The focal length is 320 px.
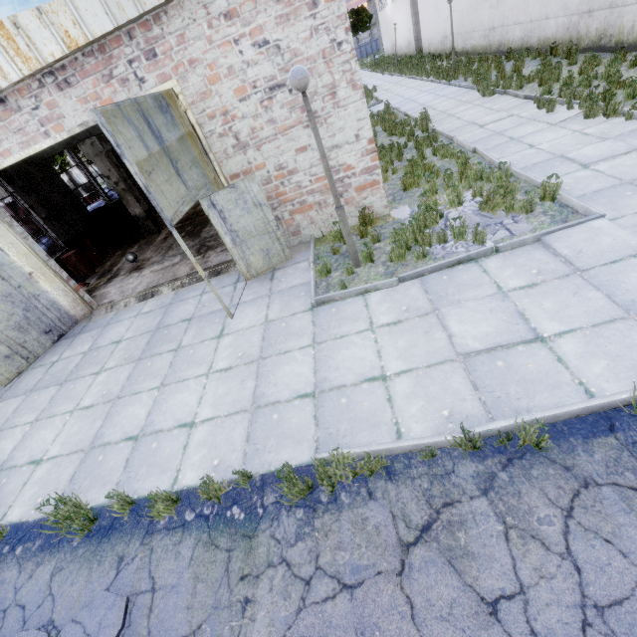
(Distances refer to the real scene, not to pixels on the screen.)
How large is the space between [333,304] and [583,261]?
386cm

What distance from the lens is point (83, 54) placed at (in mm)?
5949

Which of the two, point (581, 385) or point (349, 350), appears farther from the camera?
point (349, 350)

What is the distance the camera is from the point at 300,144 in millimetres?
7000

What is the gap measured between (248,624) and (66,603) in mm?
2303

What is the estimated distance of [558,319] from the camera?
4086 millimetres

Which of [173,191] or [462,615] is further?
[173,191]

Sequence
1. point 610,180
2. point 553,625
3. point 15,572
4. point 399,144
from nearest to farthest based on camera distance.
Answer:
point 553,625 → point 15,572 → point 610,180 → point 399,144

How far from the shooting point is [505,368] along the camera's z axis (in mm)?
3838

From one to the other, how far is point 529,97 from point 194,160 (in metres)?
11.5

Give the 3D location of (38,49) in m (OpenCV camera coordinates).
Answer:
(-5.01, -4.82, 5.70)

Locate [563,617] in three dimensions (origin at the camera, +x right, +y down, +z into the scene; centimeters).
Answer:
(175, 213, 227)

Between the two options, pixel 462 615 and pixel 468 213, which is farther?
pixel 468 213

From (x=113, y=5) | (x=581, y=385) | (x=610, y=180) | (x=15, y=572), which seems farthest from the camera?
(x=610, y=180)

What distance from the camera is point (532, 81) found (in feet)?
40.0

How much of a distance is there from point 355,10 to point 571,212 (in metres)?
80.8

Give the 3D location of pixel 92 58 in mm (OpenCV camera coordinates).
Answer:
(-4257, -4894, 5988)

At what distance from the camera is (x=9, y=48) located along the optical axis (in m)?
5.68

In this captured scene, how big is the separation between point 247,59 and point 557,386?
7394 mm

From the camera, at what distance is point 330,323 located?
5.57 m

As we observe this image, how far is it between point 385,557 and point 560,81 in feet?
51.2

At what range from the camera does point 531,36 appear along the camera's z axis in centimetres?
1545

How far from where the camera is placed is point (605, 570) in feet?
7.77
